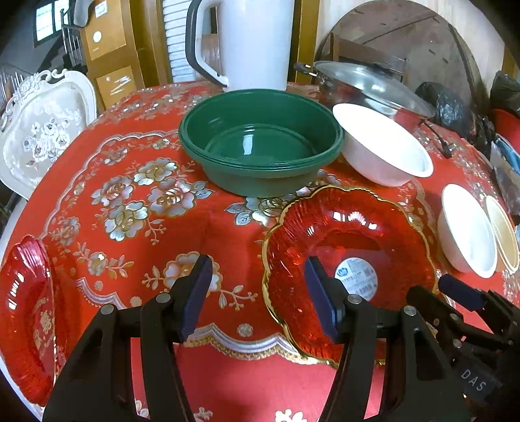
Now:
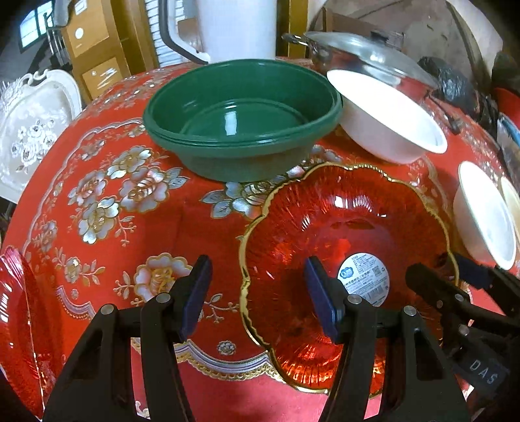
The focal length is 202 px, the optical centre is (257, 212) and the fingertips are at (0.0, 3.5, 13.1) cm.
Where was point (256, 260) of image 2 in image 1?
[274, 259]
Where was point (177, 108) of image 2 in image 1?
[205, 127]
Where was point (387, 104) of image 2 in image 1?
[382, 136]
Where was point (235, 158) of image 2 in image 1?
[254, 178]
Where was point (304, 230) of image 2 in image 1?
[309, 237]
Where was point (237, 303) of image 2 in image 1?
[256, 293]
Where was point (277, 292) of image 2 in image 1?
[292, 284]
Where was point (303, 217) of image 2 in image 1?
[308, 227]
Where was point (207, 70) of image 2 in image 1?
[231, 96]
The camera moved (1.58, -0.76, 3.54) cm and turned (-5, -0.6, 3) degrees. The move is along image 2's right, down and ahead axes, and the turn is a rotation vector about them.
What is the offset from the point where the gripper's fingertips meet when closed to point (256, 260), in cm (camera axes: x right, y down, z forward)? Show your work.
Match in image 1: (274, 259)
Lens distortion: small
With the camera's turn undone = (274, 259) rotated by (5, 0.6, -3) degrees = (278, 240)
Disparity in x = 278 - 256 = 22 px
Pixels from centre = 278 - 257 = 21 px
Depth = (focal length * move right - pixels from centre * move ahead) / disparity = (202 * 1.58 - 21 * 3.54) / 22 = (319.16 - 74.34) / 22 = 244.82 / 22 = 11.1 cm
Right of the camera = (x - centre x) * depth / focal length = (256 - 257) * 11.1 / 202 = -0.1 cm
Down from the camera = (y - centre y) * depth / focal length = (260 - 212) * 11.1 / 202 = 2.6 cm
From the fingertips = (right, down, depth) - fingertips = (-0.1, 2.6, 11.1) - (0.0, 3.5, 13.1) = (-0.1, -0.9, -2.0) cm
Between the fingers? maybe
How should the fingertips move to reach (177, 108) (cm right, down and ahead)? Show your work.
Match in image 1: (205, 127)
Lens distortion: too large to triangulate
Estimated depth ≈ 17.8 cm
Right of the camera ≈ -8.3 cm
Down from the camera ≈ -10.9 cm
From the fingertips = (right, down, depth) - fingertips = (-8.3, -10.9, 17.8) - (0.0, 3.5, 13.1) = (-8.3, -14.4, 4.7) cm
Between the fingers? no
